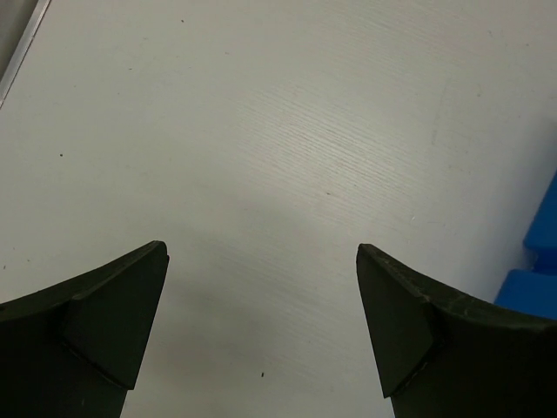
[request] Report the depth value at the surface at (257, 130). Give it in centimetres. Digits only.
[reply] 31.0
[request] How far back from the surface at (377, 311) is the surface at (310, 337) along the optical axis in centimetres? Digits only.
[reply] 18.7
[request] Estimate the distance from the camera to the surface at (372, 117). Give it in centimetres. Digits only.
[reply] 31.2
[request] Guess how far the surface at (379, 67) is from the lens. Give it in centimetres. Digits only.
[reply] 31.4
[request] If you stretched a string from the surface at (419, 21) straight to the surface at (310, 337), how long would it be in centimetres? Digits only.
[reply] 30.8
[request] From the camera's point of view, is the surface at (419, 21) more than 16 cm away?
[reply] yes
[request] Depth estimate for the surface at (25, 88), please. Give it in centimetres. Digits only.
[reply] 30.9
